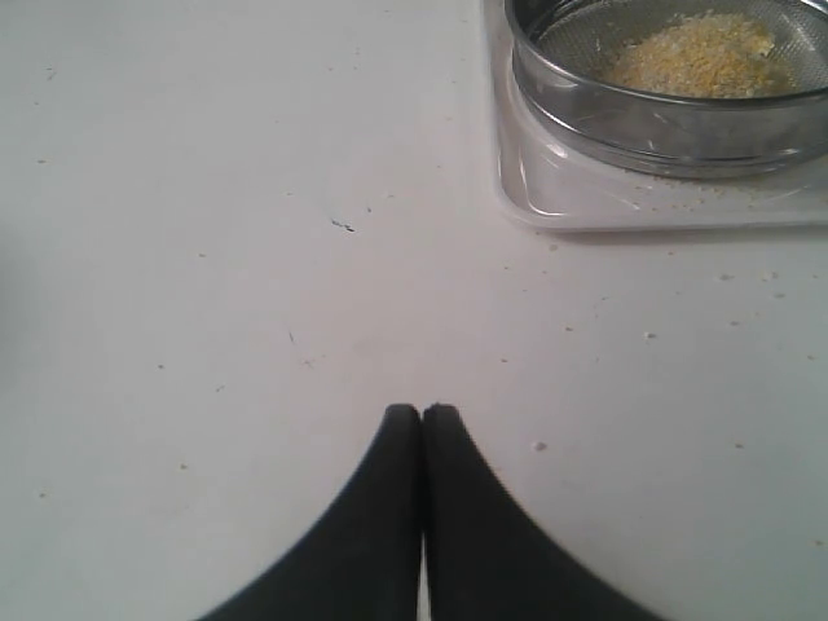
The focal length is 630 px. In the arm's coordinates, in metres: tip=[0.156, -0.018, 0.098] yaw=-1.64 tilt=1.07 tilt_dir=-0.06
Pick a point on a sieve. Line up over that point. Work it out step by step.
Sieve: pixel (567, 39)
Going straight down, the gripper lands at: (421, 604)
Gap right in the picture ≈ 0.098 m
Gap up in the picture ≈ 0.335 m
Picture right, in the arm's axes = (cos(yaw), sin(yaw)) = (cos(-1.64), sin(-1.64)) = (-0.069, -0.998)
Picture up, in the arm's axes = (-sin(yaw), cos(yaw)) = (0.998, -0.069)
Move = gap right × picture right + gap up × picture up = 0.098 × (-0.069, -0.998) + 0.335 × (0.998, -0.069) = (0.328, -0.121) m
Goal = tip + move = (0.156, -0.018) + (0.328, -0.121) = (0.484, -0.139) m
Length of the move = √(0.328² + (-0.121)²) = 0.350 m
Lined up before the move (within 0.02 m)? 0.350 ≥ 0.02, so no
